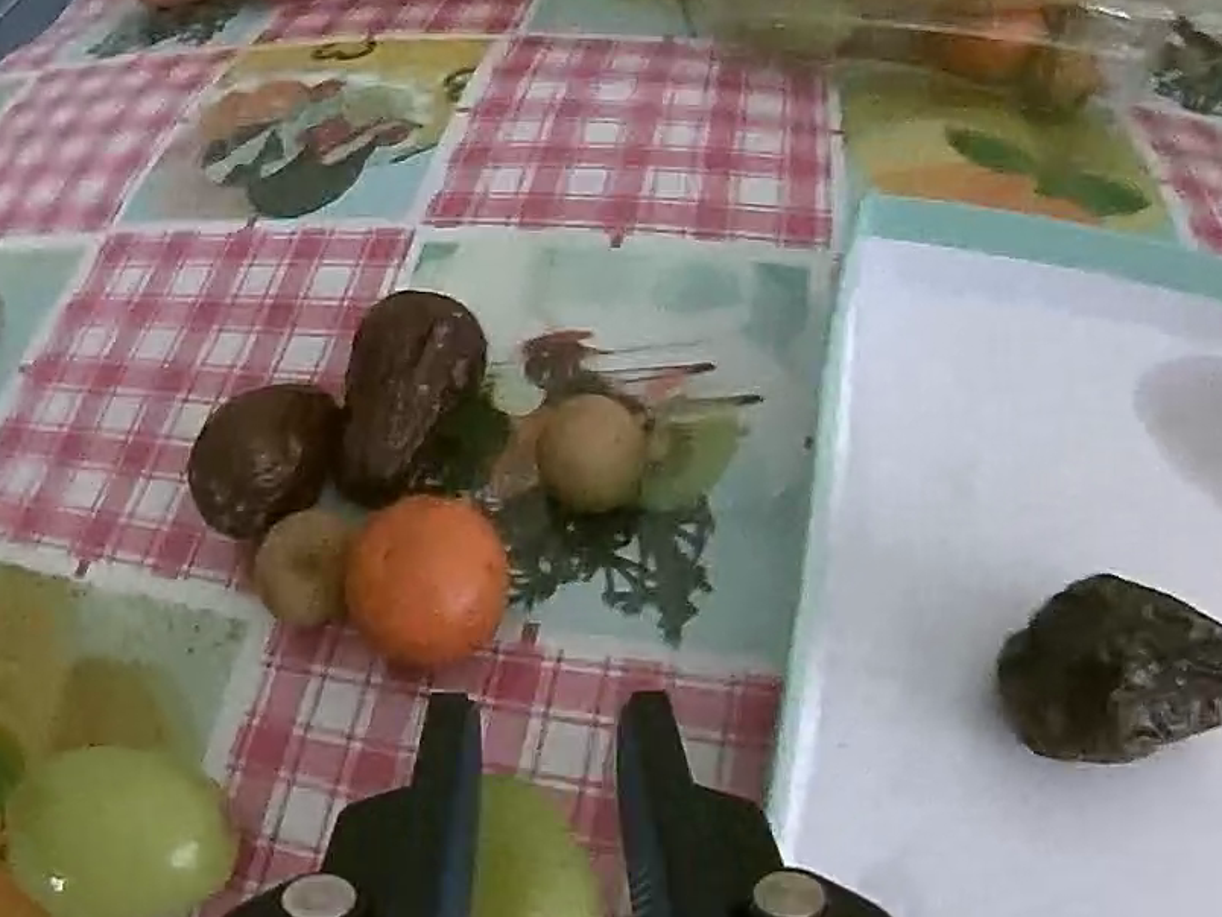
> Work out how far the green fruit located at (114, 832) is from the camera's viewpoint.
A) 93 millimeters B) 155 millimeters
B) 155 millimeters
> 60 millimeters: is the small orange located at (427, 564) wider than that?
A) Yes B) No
B) No
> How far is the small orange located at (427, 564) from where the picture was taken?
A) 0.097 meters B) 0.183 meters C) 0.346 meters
B) 0.183 meters
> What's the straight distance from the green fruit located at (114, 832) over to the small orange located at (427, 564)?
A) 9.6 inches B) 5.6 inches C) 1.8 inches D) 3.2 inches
D) 3.2 inches
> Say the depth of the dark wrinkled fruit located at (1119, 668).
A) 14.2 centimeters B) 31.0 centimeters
A) 14.2 centimeters
